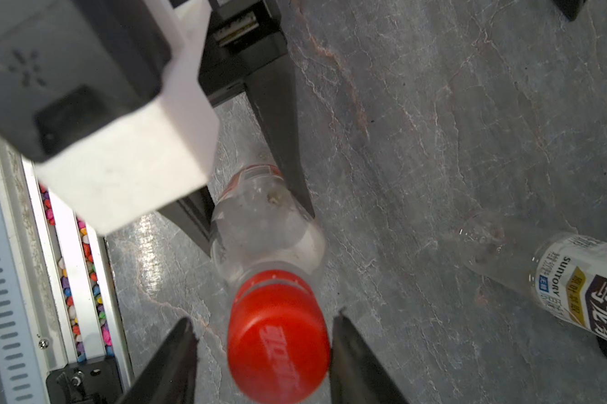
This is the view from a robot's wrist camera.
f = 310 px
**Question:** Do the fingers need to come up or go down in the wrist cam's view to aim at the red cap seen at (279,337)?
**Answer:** up

